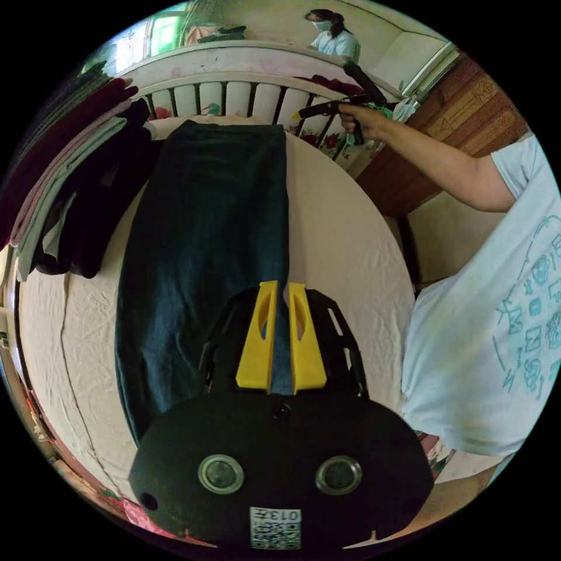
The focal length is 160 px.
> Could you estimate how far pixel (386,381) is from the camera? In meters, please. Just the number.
0.25
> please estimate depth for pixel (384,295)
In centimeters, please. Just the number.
28
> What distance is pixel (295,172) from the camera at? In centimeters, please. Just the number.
28
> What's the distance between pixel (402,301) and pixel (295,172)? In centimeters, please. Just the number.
35
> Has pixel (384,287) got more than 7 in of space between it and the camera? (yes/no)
yes
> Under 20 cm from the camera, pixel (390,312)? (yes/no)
no
